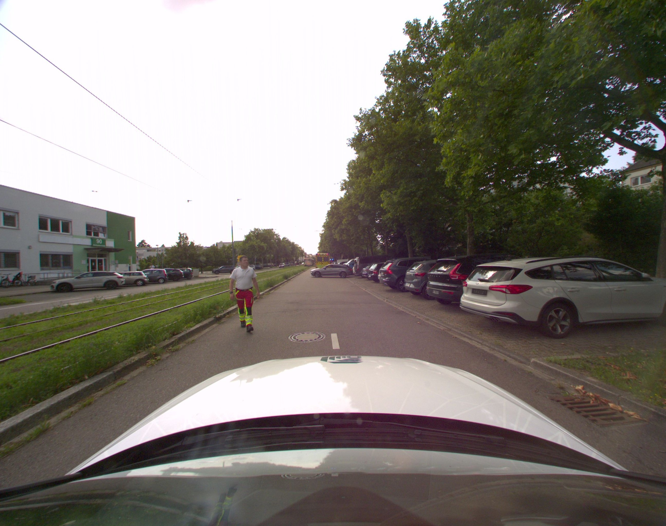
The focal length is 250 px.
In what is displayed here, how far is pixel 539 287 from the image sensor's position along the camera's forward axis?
468 cm

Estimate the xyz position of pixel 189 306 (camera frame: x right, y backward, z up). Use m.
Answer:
(-5.67, -9.53, -1.68)

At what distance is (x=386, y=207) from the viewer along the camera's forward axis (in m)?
14.3

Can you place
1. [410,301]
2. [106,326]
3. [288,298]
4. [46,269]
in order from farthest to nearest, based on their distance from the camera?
1. [46,269]
2. [288,298]
3. [410,301]
4. [106,326]

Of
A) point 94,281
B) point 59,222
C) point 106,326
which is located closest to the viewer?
point 106,326

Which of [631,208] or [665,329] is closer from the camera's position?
[665,329]

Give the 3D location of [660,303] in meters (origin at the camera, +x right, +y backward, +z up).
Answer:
(6.36, -4.91, -0.82)

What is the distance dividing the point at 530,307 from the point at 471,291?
1.13 meters

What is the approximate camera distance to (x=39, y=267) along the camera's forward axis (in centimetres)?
2555

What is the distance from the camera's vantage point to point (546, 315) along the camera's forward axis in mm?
4579

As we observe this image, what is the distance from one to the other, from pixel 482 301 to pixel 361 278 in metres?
18.1

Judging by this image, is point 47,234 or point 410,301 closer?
point 410,301

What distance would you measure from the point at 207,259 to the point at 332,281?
4206cm

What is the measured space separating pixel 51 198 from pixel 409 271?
38.4m

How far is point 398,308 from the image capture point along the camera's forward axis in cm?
828

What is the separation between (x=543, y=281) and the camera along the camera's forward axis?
15.7 feet

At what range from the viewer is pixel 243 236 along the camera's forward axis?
7821 centimetres

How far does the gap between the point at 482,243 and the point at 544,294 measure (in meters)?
34.9

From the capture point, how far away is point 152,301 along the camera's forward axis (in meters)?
11.0

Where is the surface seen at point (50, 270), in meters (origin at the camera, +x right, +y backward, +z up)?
(-30.80, -26.75, -0.99)

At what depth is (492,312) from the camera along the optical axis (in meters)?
4.89

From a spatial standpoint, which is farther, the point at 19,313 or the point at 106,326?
the point at 19,313

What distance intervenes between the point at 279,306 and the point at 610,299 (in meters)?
8.46
